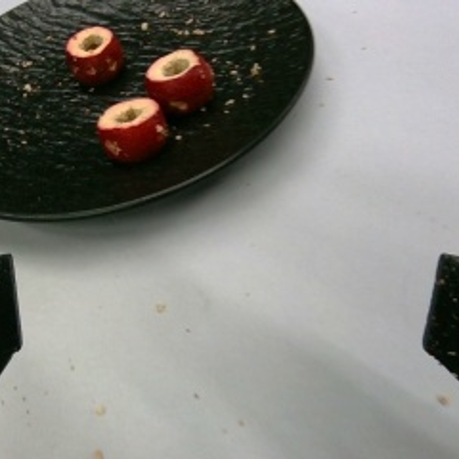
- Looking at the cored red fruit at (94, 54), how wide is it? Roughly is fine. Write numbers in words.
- one inch
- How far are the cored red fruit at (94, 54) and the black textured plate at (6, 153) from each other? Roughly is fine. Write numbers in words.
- three inches
